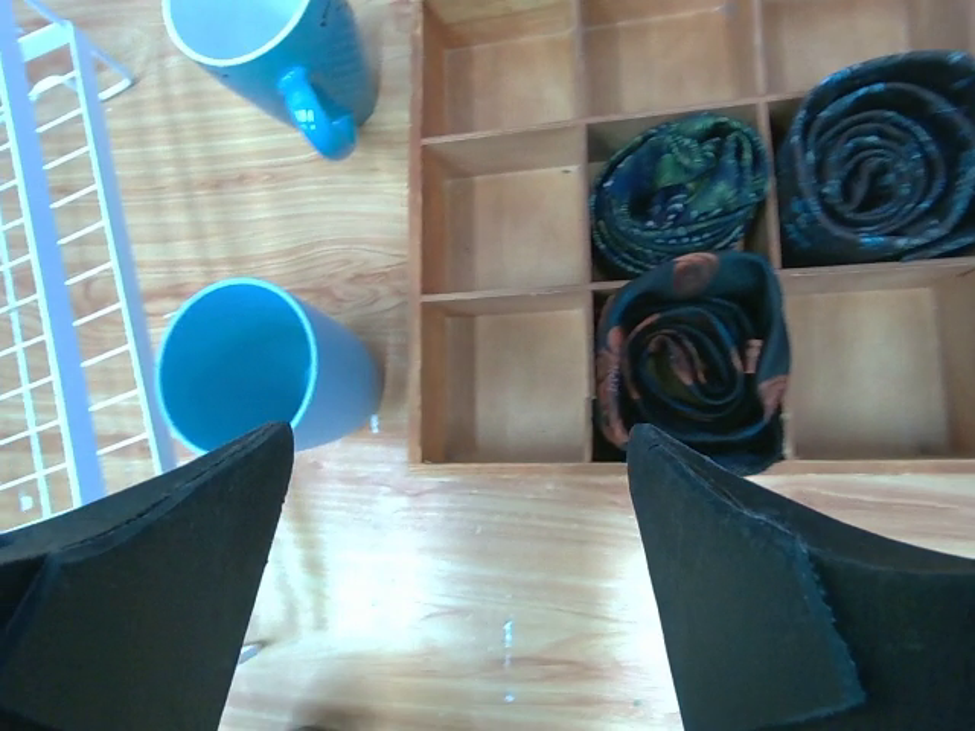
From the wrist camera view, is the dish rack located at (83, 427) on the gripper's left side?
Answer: yep
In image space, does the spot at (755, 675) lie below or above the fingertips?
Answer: below
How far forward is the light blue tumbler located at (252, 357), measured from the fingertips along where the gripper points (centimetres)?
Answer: 12.1 cm
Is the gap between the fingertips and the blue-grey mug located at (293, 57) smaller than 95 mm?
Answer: nope
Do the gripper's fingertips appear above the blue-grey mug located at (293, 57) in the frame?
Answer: nope
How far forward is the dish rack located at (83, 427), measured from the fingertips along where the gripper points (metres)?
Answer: 0.067 m
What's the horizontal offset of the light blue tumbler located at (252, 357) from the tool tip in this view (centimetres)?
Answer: 11.5 cm left
